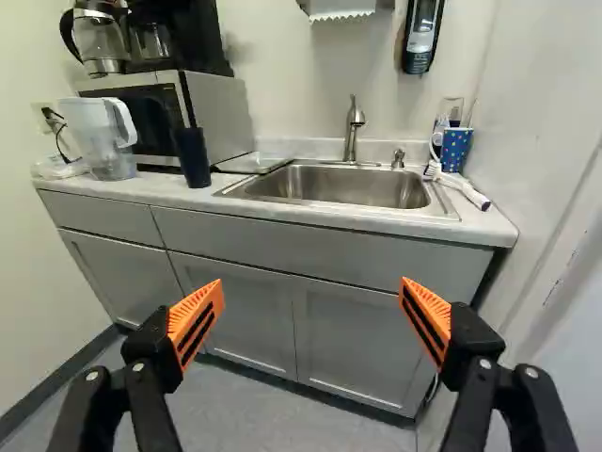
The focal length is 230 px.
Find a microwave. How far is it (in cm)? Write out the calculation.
Location: (167, 103)
Endpoints: (162, 71), (167, 166)
Apparent size = sqrt((167 - 162)^2 + (166 - 71)^2) = 95 px
True size: about 30.2 cm
Depth = focal length * true size / apparent size = 230 * 30.2 / 95 = 73.1 cm
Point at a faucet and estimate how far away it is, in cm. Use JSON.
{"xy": [350, 151], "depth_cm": 91.4}
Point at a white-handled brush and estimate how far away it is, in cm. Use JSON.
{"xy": [434, 173], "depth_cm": 69.4}
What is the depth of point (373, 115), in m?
0.945
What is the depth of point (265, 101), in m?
1.044
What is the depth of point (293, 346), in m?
0.820
